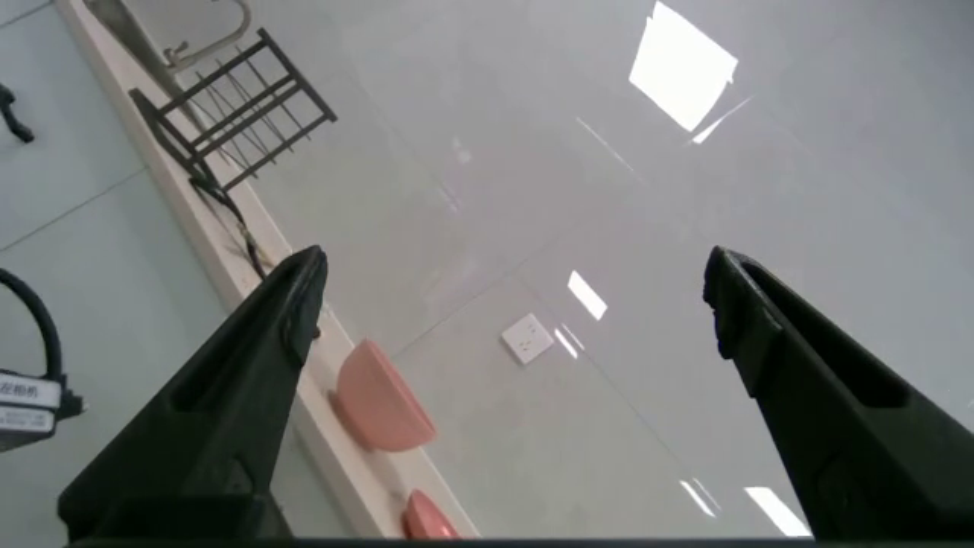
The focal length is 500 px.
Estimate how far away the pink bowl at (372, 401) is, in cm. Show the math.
True size ≈ 12.2 cm
Edge pixels: (345, 363), (406, 450)
Size in pixels = √((406 - 345)² + (450 - 363)²) = 106 px
Depth = focal length × true size / size in pixels = 500 × 12.2 / 106 = 57.5 cm
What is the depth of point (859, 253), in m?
1.15
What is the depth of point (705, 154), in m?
1.25
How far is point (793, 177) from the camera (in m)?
1.22
